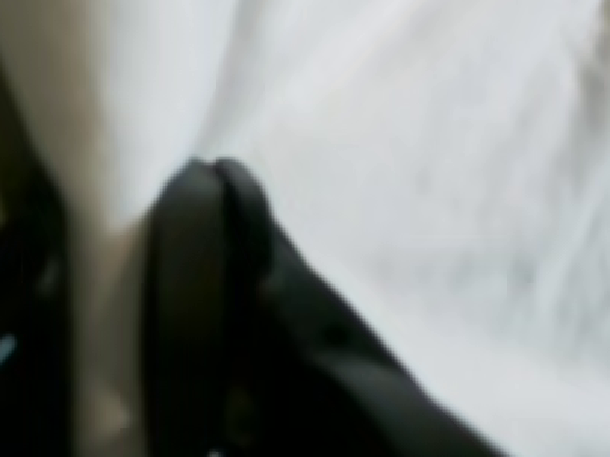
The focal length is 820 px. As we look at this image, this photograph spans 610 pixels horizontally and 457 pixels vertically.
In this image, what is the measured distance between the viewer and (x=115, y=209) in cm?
10.8

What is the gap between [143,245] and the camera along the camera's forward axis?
10.8cm

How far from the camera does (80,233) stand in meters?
0.11

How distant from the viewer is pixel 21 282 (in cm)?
9.1

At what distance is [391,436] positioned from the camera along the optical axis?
0.07m

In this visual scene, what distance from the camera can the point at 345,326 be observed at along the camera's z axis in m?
0.09
